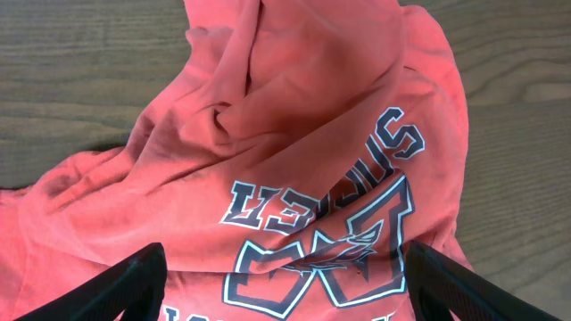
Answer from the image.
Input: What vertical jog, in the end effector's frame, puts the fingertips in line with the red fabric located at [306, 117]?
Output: 1 centimeter up
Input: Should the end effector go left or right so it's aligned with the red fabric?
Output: right
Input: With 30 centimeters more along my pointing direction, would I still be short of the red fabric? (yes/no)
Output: no
